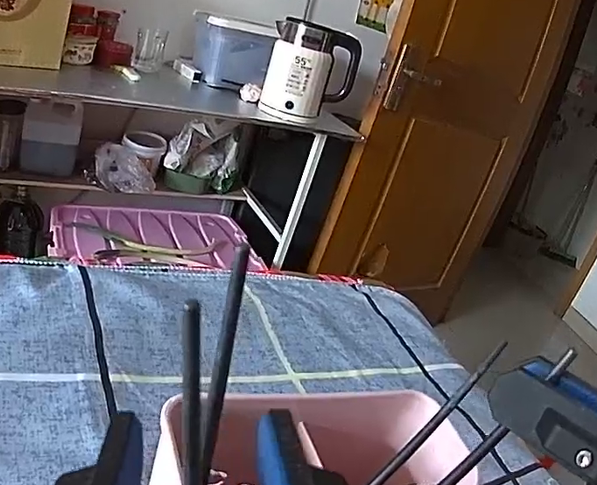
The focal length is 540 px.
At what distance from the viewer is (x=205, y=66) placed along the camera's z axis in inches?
54.57

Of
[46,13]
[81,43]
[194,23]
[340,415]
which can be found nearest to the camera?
[340,415]

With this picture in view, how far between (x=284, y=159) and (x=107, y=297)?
1.135m

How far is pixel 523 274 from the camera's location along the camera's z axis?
3.201 m

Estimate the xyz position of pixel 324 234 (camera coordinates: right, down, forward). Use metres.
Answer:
(0.074, -0.024, 1.527)

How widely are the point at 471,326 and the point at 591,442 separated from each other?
2.314 meters

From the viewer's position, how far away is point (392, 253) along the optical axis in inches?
68.18

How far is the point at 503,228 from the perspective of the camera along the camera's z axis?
337.3cm

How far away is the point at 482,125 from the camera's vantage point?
164.2cm

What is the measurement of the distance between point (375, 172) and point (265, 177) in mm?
338

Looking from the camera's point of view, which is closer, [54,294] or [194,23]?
[54,294]

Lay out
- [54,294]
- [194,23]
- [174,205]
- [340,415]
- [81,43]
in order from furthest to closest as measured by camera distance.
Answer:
[174,205] > [194,23] > [81,43] > [54,294] > [340,415]

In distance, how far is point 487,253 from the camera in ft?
10.640

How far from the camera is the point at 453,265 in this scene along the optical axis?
1992mm

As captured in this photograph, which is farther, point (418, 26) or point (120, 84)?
point (418, 26)

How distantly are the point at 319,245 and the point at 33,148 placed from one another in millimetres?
837

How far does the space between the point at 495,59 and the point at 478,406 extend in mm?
1302

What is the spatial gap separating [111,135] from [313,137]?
60.8 centimetres

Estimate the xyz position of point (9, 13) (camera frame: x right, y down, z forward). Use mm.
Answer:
(-611, -527, 992)

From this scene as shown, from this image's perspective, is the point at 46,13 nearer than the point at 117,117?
Yes

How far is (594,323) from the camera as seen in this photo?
8.812 ft

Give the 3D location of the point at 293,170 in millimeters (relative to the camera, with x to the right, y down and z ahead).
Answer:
(-11, -198, 1476)

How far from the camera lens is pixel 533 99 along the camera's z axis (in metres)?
1.736
